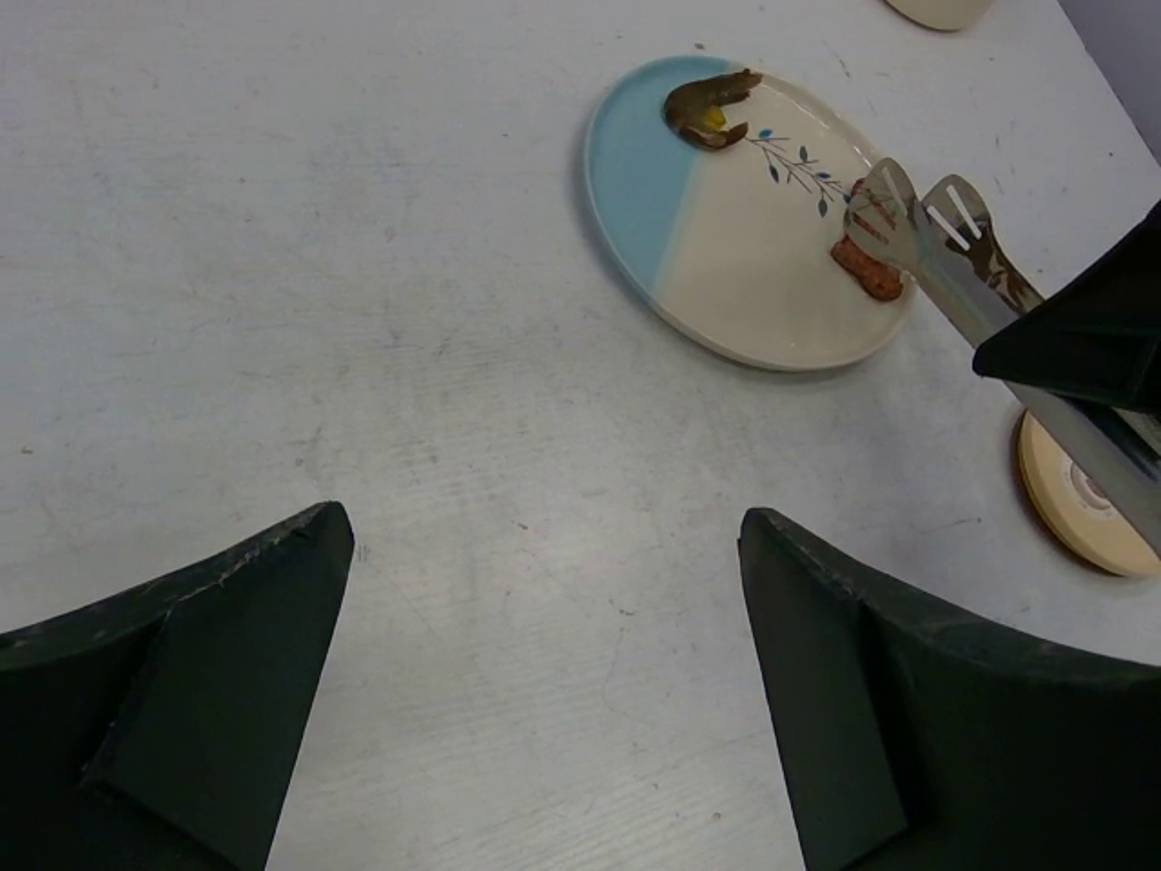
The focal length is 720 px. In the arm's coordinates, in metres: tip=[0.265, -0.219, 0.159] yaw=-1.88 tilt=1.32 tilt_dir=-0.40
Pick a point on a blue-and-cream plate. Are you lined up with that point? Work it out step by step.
Blue-and-cream plate: at (722, 236)
Where the gripper would land if lowered straight down: (436, 630)
Gap right in the image ≈ 0.136 m
Gap up in the image ≈ 0.212 m
Image right, in the arm's axes = (cos(yaw), sin(yaw)) = (cos(-1.88), sin(-1.88)) = (-0.304, -0.953)
Image up, in the arm's axes = (-sin(yaw), cos(yaw)) = (0.953, -0.304)
Move = gap right × image right + gap up × image up = 0.136 × (-0.304, -0.953) + 0.212 × (0.953, -0.304) = (0.161, -0.194) m
Goal = tip + move = (0.265, -0.219) + (0.161, -0.194) = (0.426, -0.413) m
Distance to move = √(0.161² + (-0.194)²) = 0.252 m
Lined up (within 0.02 m)? 0.252 ≥ 0.02, so no
